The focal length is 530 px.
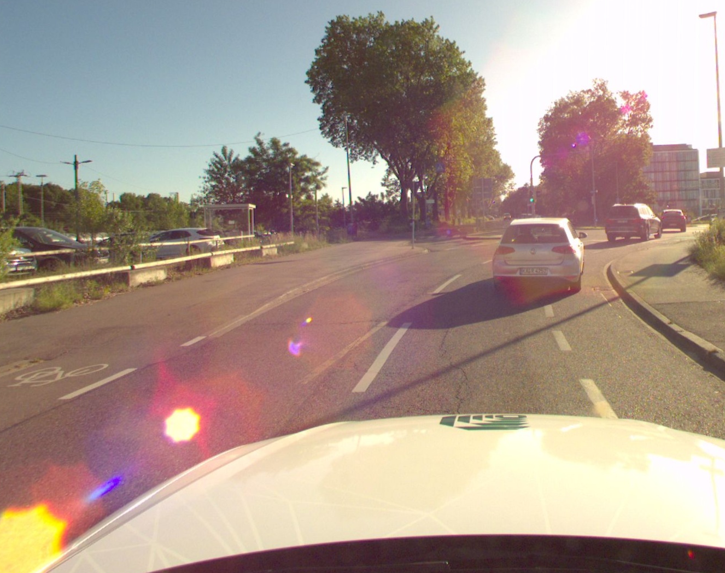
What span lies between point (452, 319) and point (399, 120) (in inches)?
1762

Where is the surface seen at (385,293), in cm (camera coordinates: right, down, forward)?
(54, 12, 1110)

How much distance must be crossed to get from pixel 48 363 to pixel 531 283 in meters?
7.16

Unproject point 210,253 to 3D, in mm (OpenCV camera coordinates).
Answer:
(-5576, -1360, 22028)

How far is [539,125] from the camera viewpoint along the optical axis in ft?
229

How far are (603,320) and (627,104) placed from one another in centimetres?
7561

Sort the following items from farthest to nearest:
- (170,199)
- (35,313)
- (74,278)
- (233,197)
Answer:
(170,199)
(233,197)
(74,278)
(35,313)

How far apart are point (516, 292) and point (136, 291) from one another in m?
8.45

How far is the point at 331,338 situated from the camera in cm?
725

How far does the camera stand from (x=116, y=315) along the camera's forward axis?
10.3 meters

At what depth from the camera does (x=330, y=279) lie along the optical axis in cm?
1485

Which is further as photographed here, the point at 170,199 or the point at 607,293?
the point at 170,199

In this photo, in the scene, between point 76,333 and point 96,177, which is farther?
point 96,177

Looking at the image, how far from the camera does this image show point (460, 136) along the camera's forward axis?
54738mm

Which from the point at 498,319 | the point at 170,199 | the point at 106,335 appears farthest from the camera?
the point at 170,199

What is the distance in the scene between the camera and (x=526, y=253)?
30.9 ft

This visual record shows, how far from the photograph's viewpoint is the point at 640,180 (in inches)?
2771

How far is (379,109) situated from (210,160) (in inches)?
850

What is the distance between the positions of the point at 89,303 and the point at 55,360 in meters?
4.31

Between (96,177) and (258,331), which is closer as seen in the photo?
(258,331)

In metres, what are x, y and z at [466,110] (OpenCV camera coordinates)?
(10.23, -17.13, 49.99)

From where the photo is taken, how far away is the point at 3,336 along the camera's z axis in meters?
9.26

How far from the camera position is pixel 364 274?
610 inches
